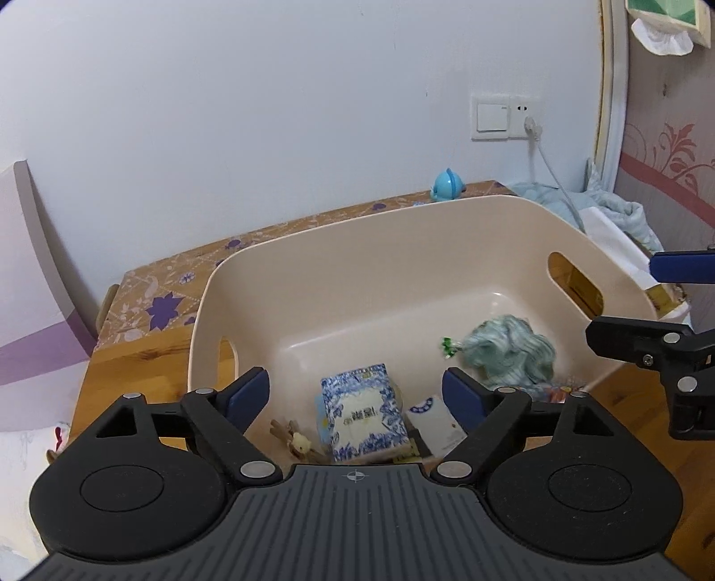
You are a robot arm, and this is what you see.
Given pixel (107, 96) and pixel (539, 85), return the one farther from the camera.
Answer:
pixel (539, 85)
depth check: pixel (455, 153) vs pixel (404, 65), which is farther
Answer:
pixel (455, 153)
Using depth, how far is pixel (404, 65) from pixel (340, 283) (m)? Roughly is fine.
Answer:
approximately 0.39 meters
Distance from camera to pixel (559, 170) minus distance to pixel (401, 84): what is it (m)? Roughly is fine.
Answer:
approximately 0.18 meters
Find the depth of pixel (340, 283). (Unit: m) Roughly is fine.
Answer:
approximately 0.31 meters
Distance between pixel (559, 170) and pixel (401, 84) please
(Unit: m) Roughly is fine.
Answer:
approximately 0.44 meters
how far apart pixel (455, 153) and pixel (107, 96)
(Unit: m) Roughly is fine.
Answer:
approximately 0.60 meters
